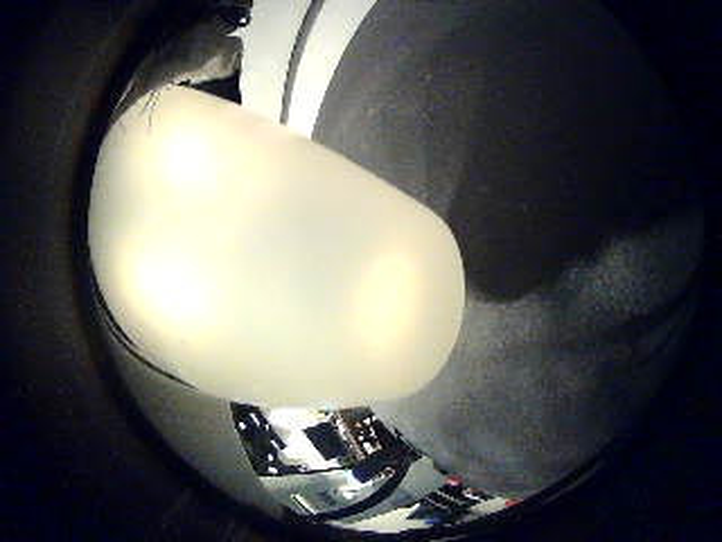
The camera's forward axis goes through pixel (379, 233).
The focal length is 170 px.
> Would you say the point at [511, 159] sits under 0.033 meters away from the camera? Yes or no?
No
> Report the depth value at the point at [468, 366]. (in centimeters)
About 8.5 centimeters
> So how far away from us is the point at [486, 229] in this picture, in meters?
About 0.080 meters
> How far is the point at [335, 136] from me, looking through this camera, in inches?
About 11.9 inches
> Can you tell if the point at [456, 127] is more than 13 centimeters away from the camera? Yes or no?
No
